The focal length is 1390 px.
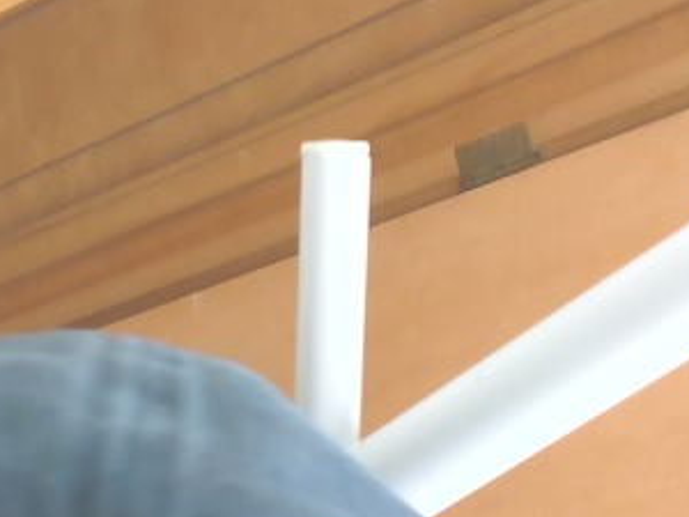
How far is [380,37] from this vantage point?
1.416m

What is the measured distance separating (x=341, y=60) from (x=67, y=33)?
1.148ft

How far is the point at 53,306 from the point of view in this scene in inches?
63.04

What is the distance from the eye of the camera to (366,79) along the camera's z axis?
4.679 ft

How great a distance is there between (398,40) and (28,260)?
52.1 cm

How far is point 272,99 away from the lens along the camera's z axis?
4.835 feet

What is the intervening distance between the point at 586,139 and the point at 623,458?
0.310 metres

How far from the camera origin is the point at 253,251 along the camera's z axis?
1484mm

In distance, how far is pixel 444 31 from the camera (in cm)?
138.5

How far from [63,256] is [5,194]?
11.6 cm

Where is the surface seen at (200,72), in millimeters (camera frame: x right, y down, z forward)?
(-156, -202, 1516)

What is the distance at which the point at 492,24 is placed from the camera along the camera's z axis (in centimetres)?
136.0

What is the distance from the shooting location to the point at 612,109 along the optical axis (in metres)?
1.301

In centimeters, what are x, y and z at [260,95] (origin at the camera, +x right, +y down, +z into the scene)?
(-8.9, -17.3, 147.9)
